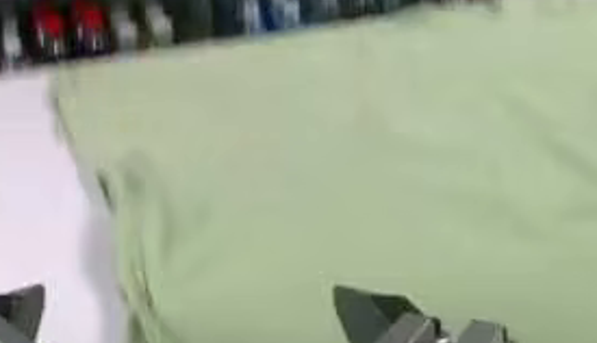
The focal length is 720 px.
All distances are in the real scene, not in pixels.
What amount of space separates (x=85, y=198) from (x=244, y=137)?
4.99 inches

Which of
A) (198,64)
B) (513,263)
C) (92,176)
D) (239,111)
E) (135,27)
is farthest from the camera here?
(135,27)

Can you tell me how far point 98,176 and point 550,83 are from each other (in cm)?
35.9

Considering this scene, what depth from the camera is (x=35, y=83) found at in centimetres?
59.4

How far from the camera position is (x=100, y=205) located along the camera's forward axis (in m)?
0.443

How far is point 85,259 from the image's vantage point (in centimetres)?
39.7

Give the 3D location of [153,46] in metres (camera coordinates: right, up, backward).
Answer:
(-0.289, 0.247, -1.387)

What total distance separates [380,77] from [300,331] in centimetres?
30.1

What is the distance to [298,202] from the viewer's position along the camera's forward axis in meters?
0.453

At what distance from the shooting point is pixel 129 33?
134.4cm

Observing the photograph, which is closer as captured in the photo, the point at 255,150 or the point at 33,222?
the point at 33,222

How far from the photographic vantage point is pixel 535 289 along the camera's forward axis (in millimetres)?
391

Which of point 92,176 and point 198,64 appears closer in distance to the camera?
point 92,176

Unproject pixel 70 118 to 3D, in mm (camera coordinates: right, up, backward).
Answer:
(-177, 41, -537)

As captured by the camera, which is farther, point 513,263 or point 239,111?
point 239,111

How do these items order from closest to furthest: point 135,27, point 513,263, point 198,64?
point 513,263
point 198,64
point 135,27

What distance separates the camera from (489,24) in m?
0.705

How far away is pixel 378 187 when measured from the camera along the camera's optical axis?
18.51 inches

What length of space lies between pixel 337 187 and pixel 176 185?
4.02 inches

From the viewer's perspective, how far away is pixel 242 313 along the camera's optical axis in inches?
14.36

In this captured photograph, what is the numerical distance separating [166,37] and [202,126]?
0.894 m

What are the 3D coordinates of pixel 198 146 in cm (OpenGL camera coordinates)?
(-7.2, 1.8, -50.8)

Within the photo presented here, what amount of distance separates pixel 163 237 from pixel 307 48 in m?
0.300
